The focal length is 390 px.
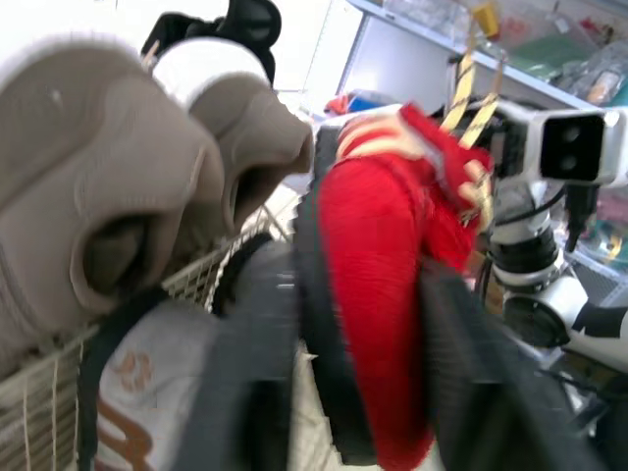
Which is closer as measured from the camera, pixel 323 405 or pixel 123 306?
pixel 323 405

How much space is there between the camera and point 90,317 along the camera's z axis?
0.534 ft

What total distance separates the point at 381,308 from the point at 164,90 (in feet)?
0.419

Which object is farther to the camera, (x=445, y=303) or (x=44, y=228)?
(x=44, y=228)

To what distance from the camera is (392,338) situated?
7.7 centimetres

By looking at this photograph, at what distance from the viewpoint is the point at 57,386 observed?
0.176 meters

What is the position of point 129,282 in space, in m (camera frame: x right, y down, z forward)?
(-0.091, 0.022, 0.186)

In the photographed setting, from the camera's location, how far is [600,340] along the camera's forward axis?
37.7cm

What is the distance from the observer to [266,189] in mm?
271

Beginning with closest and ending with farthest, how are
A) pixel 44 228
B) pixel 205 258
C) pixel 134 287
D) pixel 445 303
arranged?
pixel 445 303 → pixel 44 228 → pixel 134 287 → pixel 205 258

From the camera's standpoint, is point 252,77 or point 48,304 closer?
point 48,304

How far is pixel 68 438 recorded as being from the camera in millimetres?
210

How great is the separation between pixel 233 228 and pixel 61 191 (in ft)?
0.422

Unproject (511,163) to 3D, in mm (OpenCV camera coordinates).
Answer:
(125, -46, 247)

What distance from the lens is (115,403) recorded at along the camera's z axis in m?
0.167

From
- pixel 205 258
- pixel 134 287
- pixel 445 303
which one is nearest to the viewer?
pixel 445 303

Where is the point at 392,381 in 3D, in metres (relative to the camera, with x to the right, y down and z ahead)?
(0.015, 0.029, 0.076)

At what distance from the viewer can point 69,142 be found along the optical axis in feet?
0.431

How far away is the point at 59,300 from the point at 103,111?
0.238 ft

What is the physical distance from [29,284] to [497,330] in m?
0.151

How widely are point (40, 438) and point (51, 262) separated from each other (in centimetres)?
11.5

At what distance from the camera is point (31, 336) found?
5.91 inches

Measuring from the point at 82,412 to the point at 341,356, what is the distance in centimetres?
17.0
